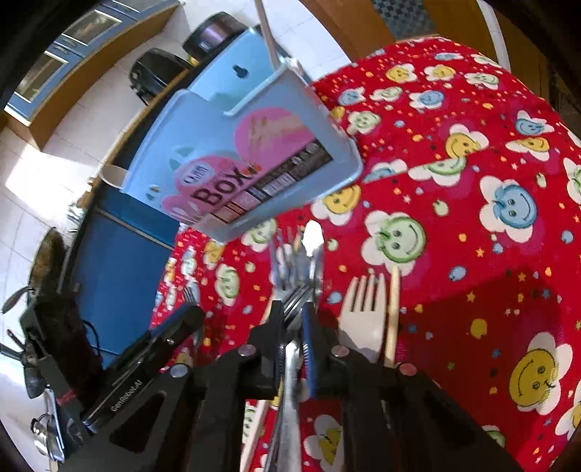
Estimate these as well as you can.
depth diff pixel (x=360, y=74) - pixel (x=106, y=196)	-23 cm
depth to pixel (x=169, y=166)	15 cm
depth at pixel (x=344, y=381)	7 cm
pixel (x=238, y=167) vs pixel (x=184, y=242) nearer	Pixel (x=238, y=167)
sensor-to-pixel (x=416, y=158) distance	13 cm
